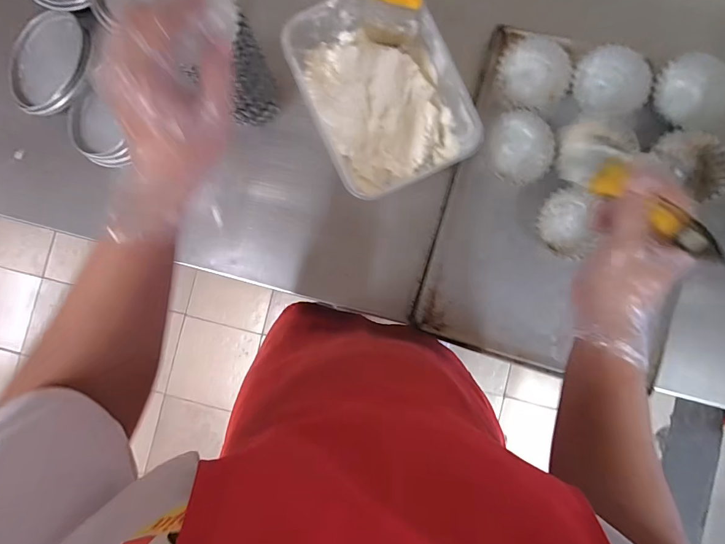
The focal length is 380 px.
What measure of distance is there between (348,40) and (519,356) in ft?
1.690

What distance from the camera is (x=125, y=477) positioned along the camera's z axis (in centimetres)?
25.5

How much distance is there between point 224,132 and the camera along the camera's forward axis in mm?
309

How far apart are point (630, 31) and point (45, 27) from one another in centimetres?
97.5

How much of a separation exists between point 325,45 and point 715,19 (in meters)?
0.634

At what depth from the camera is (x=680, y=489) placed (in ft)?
4.690

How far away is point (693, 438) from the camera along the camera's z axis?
1381 millimetres

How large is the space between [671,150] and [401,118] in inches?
14.99

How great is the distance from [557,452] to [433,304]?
0.230 m

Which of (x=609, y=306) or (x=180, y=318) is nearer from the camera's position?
(x=609, y=306)

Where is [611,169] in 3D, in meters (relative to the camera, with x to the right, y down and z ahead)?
(0.234, -0.096, 0.349)

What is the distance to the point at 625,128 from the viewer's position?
514mm

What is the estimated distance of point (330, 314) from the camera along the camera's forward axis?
0.669 metres

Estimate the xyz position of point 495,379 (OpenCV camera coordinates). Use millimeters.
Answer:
(481, 388, 1379)

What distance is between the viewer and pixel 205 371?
4.848 ft

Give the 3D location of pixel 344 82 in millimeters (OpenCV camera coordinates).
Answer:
(-25, -273, 543)

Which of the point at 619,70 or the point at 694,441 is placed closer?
the point at 619,70

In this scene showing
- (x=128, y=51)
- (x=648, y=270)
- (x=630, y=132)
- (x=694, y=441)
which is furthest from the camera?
(x=694, y=441)

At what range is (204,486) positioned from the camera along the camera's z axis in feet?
0.704

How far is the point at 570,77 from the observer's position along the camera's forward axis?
1.680 ft

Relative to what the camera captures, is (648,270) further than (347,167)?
No

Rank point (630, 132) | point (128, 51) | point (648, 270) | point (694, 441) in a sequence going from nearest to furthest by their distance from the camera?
point (128, 51)
point (648, 270)
point (630, 132)
point (694, 441)

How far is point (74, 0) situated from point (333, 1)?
43.9cm
